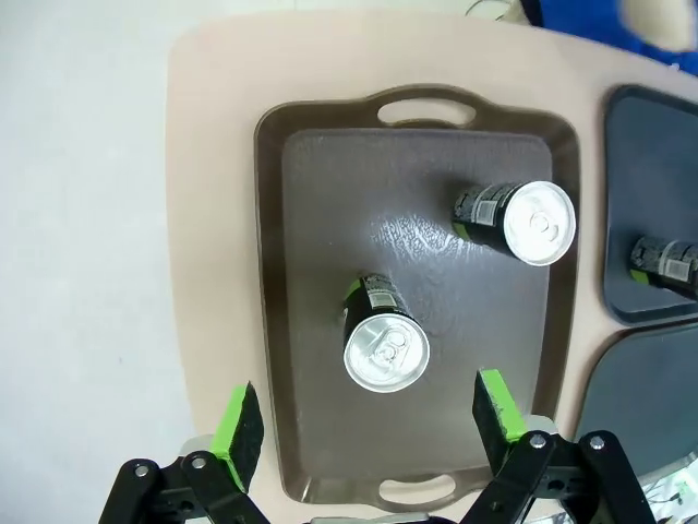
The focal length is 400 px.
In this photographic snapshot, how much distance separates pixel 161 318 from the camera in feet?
1.151

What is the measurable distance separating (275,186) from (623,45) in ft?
1.447

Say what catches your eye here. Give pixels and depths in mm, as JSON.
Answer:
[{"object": "brown tray", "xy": [315, 217], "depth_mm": 334}]

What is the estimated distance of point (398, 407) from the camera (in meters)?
0.371

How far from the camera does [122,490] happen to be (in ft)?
0.251

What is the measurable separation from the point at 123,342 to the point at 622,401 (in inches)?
22.52

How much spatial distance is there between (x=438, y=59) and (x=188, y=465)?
13.79 inches

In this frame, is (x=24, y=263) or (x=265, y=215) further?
(x=24, y=263)

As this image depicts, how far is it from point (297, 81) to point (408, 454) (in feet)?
1.244

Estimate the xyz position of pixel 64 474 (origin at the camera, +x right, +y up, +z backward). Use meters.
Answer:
(-0.407, -0.296, -0.404)

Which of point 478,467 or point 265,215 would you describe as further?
point 478,467

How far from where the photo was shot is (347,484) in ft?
1.264

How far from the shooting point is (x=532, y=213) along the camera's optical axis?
0.220 metres

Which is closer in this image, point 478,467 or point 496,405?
point 496,405

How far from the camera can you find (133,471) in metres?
0.085

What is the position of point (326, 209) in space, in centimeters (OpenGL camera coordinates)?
(-1.9, 4.9, -33.3)

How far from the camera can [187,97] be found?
0.312 m

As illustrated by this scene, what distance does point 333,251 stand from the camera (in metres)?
0.340
